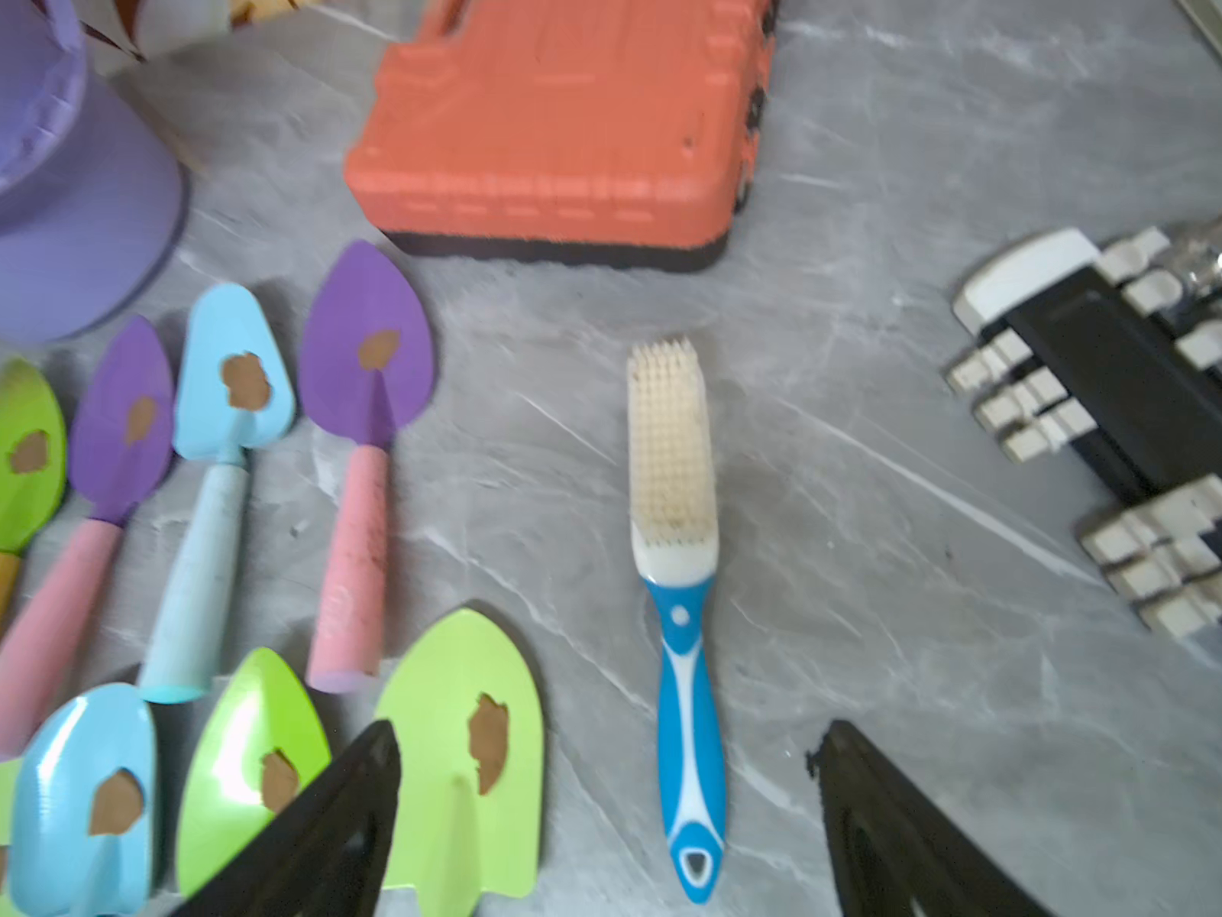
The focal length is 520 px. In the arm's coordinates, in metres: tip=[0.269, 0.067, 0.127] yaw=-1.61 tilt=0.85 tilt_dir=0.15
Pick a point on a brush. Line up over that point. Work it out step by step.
Brush: pixel (673, 507)
Spot straight below the gripper: (666, 708)
Error right in the picture ≈ 0.007 m
Error up in the picture ≈ 0.066 m
Picture right, in the arm's axes = (cos(yaw), sin(yaw)) = (cos(-1.61), sin(-1.61)) = (-0.039, -0.999)
Picture up, in the arm's axes = (-sin(yaw), cos(yaw)) = (0.999, -0.039)
Move = error right × picture right + error up × picture up = 0.007 × (-0.039, -0.999) + 0.066 × (0.999, -0.039) = (0.066, -0.010) m
New position = tip + move = (0.269, 0.067) + (0.066, -0.010) = (0.335, 0.057) m
Distance to move = √(0.066² + (-0.010)²) = 0.067 m
Lined up already (within 0.02 m)? 0.067 ≥ 0.02, so no
